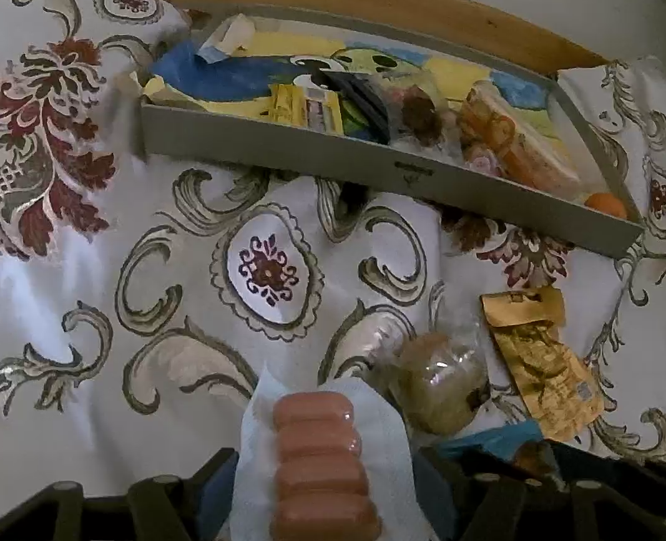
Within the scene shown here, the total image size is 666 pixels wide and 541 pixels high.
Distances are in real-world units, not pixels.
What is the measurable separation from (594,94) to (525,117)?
0.294 ft

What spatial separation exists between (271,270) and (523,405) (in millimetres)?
168

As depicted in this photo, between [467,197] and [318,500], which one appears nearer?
[318,500]

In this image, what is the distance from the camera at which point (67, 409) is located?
164mm

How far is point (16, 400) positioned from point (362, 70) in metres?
0.38

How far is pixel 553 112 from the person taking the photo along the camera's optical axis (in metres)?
0.43

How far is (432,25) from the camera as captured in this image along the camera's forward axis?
0.45m

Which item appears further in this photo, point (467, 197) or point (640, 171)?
point (640, 171)

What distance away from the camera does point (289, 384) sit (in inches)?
8.00

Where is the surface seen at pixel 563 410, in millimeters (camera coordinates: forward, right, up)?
(251, 144, -82)

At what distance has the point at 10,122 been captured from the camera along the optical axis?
226 millimetres

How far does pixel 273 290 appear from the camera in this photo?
0.24 m

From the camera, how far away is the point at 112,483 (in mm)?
160

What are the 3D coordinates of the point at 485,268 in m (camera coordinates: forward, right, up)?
(0.282, 0.096, 0.003)

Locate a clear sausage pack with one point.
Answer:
(325, 475)

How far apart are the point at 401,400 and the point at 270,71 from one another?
29.6cm

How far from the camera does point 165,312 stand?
218 millimetres

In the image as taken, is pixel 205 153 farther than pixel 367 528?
Yes

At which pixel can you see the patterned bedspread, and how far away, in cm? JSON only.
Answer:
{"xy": [10, 318], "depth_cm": 18.4}
